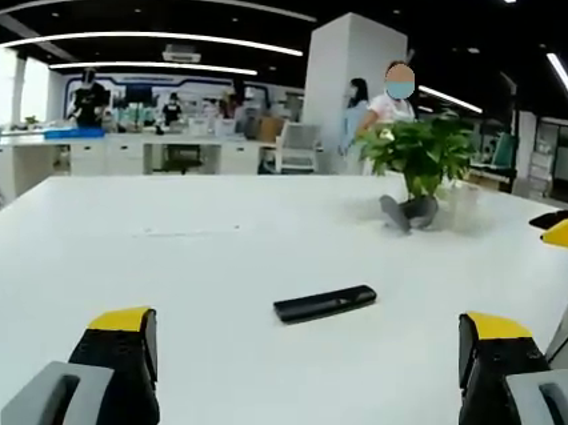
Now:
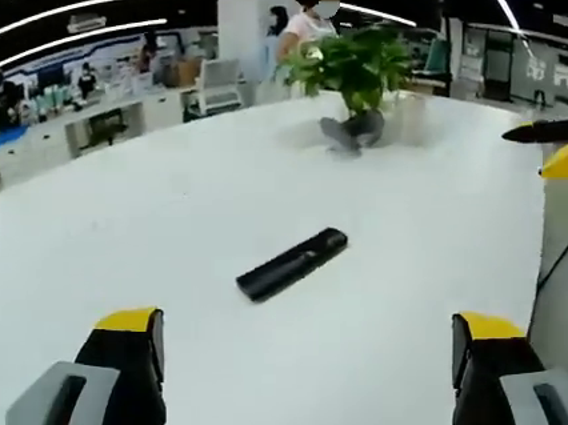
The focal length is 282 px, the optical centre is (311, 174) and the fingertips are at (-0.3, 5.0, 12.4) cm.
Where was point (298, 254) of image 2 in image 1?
[332, 298]
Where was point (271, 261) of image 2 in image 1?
[308, 297]
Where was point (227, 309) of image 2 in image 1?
[256, 328]
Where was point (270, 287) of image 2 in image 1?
[302, 315]
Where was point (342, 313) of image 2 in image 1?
[356, 351]
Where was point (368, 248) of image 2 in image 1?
[396, 307]
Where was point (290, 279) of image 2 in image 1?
[321, 314]
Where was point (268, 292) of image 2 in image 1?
[300, 318]
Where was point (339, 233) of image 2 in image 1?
[371, 291]
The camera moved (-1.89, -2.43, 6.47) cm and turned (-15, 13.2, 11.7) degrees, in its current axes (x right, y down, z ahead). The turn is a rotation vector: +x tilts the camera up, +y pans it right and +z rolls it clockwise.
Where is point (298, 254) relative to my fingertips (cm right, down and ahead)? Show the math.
Match in image 1: (332, 298)
Lens distortion: too large to triangulate
Depth ~ 33.0 cm
Right of the camera ~ -1.6 cm
Down from the camera ~ 9.7 cm
From the fingertips = (right, down, depth) - fingertips = (-1.6, 9.7, 33.0) - (-0.3, 5.0, 12.4) = (-1.3, 4.7, 20.6) cm
Between the fingers? no
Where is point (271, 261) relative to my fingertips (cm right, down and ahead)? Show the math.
Match in image 1: (308, 297)
Lens distortion: too large to triangulate
Depth ~ 32.2 cm
Right of the camera ~ -4.8 cm
Down from the camera ~ 10.4 cm
From the fingertips = (right, down, depth) - fingertips = (-4.8, 10.4, 32.2) - (-0.3, 5.0, 12.4) = (-4.5, 5.4, 19.8) cm
Between the fingers? no
